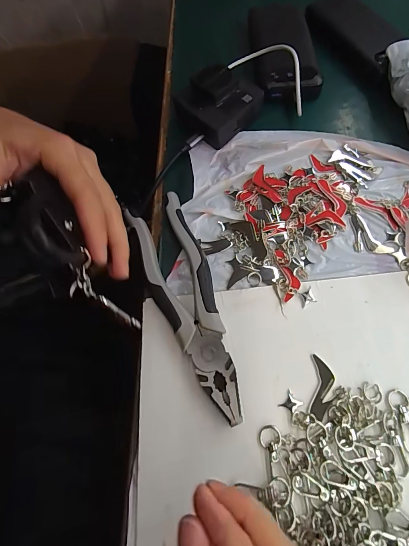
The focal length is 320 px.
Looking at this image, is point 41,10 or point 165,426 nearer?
point 165,426

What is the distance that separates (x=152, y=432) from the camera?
0.878 feet

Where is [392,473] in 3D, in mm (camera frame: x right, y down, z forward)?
(130, 133, 236)

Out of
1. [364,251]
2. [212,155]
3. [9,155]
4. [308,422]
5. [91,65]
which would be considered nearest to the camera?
[9,155]

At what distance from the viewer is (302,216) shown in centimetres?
28.7

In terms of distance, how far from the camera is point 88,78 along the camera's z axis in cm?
80.8

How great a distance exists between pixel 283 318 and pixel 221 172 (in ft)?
0.504

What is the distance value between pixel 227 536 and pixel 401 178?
0.314m

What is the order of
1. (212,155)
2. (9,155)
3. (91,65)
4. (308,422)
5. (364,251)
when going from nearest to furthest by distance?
(9,155) → (308,422) → (364,251) → (212,155) → (91,65)

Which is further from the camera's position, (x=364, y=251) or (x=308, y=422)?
(x=364, y=251)

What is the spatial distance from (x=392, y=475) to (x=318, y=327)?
10.3cm

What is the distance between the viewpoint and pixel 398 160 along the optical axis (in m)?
0.298

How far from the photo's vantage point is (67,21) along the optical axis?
85.6 centimetres

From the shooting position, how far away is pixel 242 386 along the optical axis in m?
0.267

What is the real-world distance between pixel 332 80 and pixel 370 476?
0.459 m

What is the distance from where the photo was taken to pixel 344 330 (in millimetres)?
267

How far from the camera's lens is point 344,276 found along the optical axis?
27.9cm

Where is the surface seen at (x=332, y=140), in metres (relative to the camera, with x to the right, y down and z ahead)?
(0.139, -0.143, 0.310)

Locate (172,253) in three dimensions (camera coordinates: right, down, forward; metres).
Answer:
(-0.028, -0.022, 0.305)

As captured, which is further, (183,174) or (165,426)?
(183,174)

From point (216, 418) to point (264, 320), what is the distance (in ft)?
0.264

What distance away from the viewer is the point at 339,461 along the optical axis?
0.238 meters

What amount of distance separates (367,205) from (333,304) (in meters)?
0.107
